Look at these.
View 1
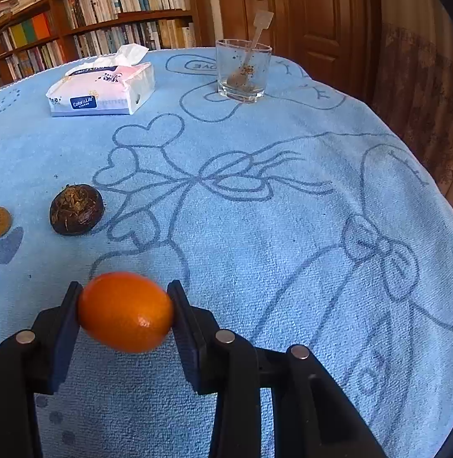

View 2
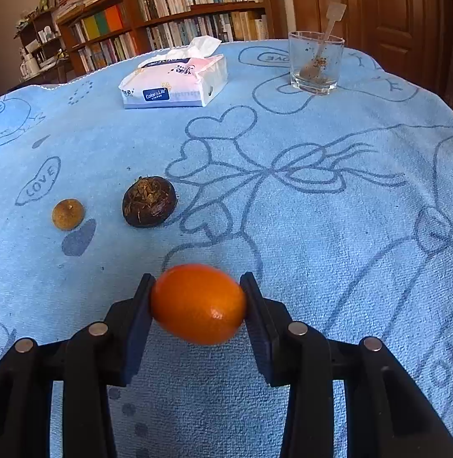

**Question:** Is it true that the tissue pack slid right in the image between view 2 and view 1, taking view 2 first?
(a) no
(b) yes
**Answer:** a

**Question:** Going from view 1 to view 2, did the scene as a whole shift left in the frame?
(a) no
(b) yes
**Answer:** a

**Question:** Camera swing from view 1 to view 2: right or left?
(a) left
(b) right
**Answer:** a

